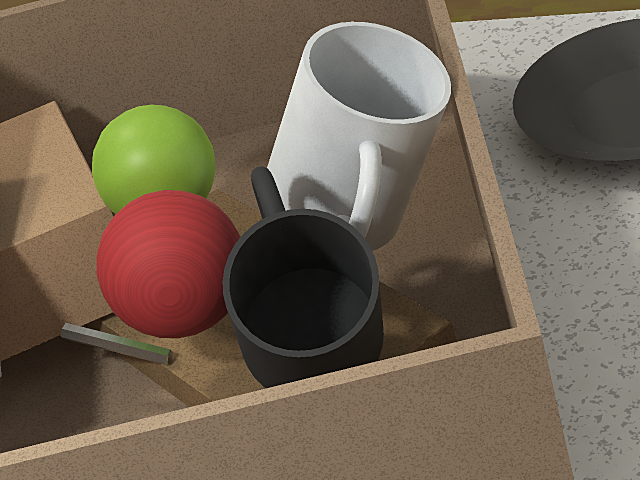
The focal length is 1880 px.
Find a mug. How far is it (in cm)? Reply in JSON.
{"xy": [351, 143], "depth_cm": 89.8}
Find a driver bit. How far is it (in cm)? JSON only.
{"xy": [116, 344], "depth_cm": 96.0}
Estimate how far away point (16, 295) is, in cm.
97.4
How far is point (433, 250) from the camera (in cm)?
101.9
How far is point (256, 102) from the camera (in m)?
1.148
